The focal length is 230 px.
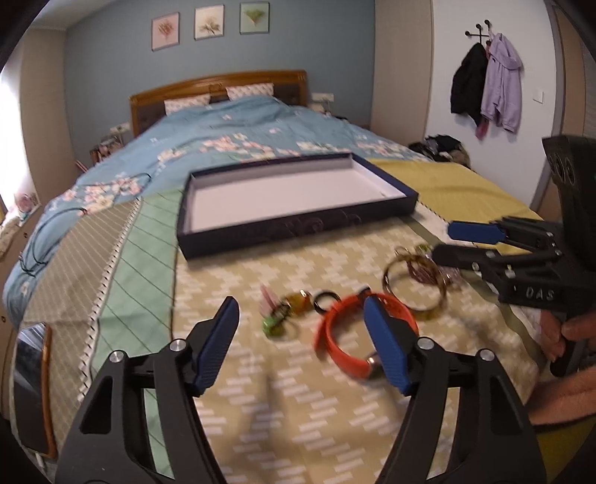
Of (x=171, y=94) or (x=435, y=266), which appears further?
(x=171, y=94)

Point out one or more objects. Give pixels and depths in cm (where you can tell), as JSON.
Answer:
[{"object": "gold bangle", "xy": [413, 309]}, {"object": "black cable", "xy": [33, 242]}, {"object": "orange bracelet", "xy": [327, 336]}, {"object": "empty dark blue box tray", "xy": [297, 225], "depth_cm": 23.8}]

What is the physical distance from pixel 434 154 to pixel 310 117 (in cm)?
97.0

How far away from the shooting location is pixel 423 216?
290mm

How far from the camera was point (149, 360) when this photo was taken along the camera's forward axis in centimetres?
6.4

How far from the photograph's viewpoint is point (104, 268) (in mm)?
194

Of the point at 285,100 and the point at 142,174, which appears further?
the point at 285,100

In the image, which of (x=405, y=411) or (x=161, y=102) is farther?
(x=161, y=102)

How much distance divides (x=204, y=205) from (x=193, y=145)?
605 mm

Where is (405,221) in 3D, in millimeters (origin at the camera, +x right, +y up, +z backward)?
(138, 24, -279)

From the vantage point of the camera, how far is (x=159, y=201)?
31.6cm

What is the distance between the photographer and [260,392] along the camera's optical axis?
0.119 metres

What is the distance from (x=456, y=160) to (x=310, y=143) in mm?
1219

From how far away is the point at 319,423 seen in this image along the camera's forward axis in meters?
0.102

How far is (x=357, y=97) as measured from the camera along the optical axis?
2.262 m

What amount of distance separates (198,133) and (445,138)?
1.730 m

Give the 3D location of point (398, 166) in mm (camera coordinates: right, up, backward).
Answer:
(207, 156, -439)

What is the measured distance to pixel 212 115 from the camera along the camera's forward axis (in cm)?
153.8
